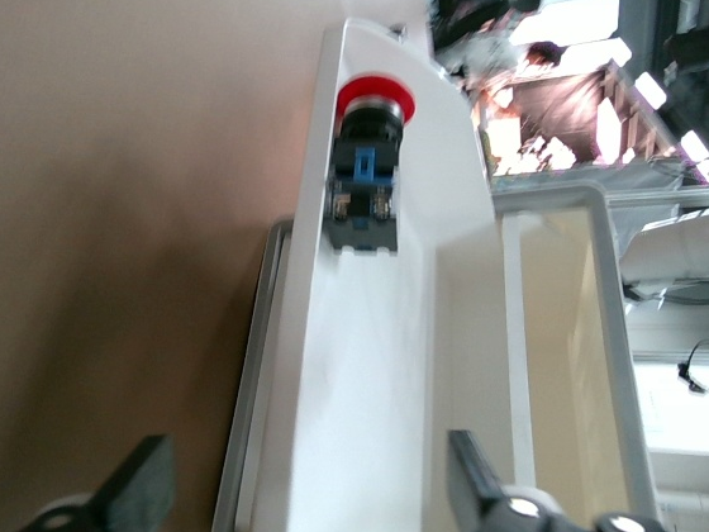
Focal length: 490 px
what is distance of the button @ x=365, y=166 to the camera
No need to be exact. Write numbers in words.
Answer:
twenty-two centimetres
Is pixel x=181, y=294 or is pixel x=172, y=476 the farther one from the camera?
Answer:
pixel x=181, y=294
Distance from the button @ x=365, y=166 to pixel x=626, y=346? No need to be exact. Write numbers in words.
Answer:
twenty-two centimetres
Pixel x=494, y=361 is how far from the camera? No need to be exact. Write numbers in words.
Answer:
thirty-seven centimetres
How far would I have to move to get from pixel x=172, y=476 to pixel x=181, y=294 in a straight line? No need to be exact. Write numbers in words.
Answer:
twenty-one centimetres
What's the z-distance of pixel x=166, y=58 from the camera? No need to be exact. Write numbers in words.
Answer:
thirty-three centimetres
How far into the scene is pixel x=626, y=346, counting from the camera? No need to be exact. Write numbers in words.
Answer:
thirty-two centimetres
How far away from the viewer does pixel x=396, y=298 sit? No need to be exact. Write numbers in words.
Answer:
thirty-five centimetres
